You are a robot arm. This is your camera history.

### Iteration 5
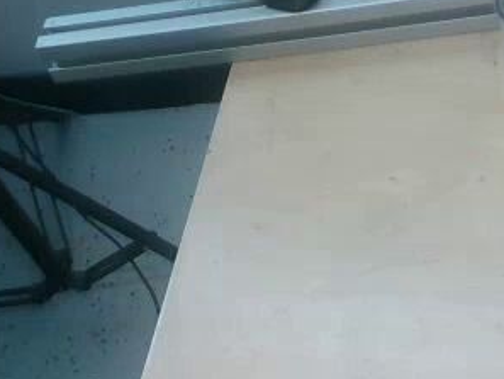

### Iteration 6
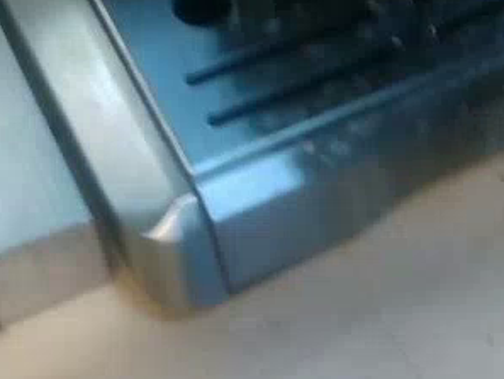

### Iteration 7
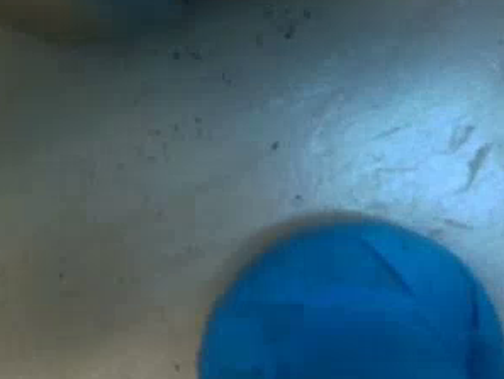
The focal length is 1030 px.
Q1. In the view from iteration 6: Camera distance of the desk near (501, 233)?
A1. 14.0 inches

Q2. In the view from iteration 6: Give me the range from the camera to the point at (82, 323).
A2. 13.3 inches


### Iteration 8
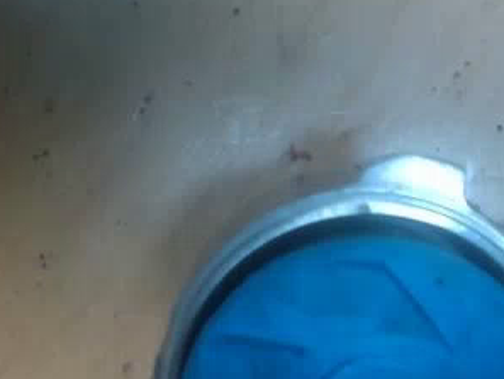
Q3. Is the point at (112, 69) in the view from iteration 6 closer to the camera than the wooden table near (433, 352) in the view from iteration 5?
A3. Yes

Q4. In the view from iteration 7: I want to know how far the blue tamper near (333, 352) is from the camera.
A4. 5.3 inches

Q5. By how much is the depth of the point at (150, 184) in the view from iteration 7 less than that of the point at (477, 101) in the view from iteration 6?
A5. 6.0 inches

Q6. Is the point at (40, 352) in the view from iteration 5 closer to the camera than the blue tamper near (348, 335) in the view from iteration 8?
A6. No

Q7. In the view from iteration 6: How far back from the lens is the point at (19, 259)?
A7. 12.1 inches

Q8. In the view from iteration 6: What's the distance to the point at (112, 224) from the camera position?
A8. 12.2 inches

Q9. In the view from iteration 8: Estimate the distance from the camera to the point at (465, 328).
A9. 4.7 inches

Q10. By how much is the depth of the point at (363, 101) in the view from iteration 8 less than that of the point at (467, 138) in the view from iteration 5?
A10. 14.7 inches

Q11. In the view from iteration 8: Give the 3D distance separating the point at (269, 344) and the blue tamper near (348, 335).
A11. 0.4 inches

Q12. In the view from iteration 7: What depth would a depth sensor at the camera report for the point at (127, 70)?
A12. 6.5 inches

